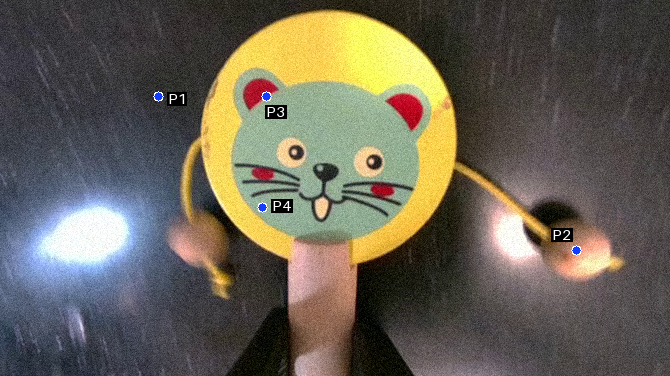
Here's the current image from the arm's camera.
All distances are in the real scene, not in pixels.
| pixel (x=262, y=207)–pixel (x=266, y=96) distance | 21mm |
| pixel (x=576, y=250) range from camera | 80mm |
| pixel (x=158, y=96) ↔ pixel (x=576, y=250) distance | 94mm |
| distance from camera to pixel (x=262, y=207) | 76mm |
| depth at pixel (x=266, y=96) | 71mm |
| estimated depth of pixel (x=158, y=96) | 86mm |
